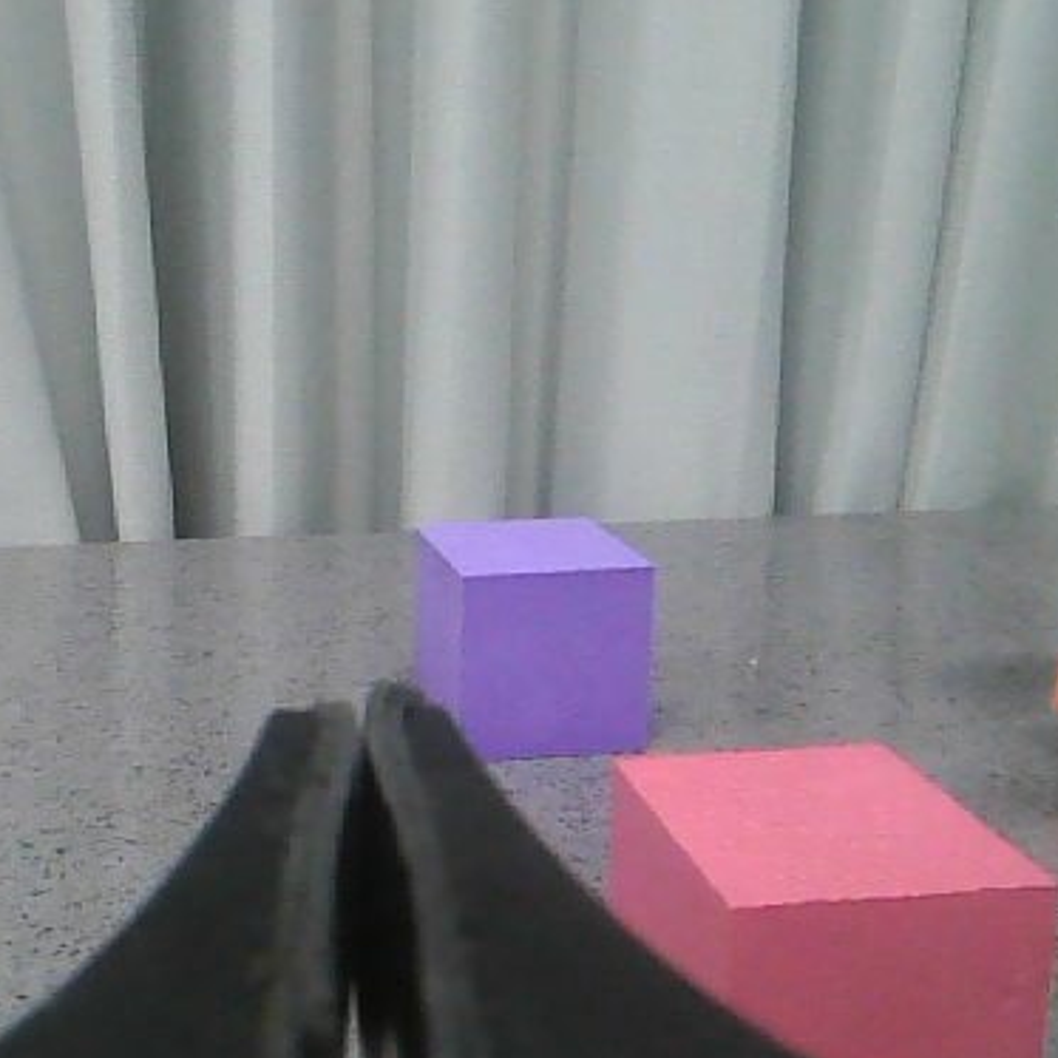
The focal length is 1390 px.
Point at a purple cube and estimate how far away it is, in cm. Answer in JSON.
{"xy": [531, 608], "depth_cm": 41.5}
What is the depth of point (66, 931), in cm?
33.2
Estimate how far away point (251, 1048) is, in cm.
6.5
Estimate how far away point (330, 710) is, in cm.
11.7
